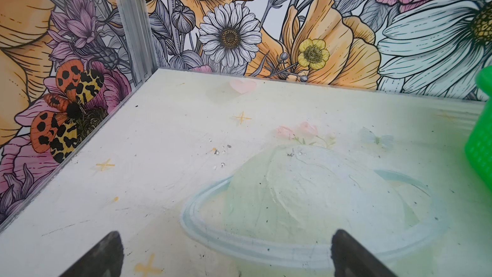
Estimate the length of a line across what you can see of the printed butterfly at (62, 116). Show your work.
True size ~ 12.6 cm
Opposite edges: (48, 149), (83, 68)
Apparent size = sqrt((83 - 48)**2 + (149 - 68)**2) = 88 px
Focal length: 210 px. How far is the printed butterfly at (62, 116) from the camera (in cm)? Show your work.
Distance = focal length * true size / apparent size = 210 * 12.6 / 88 = 30.1 cm
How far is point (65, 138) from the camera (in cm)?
32.5
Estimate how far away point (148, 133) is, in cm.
30.3
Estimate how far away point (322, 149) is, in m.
0.28
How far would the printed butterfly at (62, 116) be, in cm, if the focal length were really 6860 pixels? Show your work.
Distance = focal length * true size / apparent size = 6860 * 12.6 / 88 = 982.2 cm
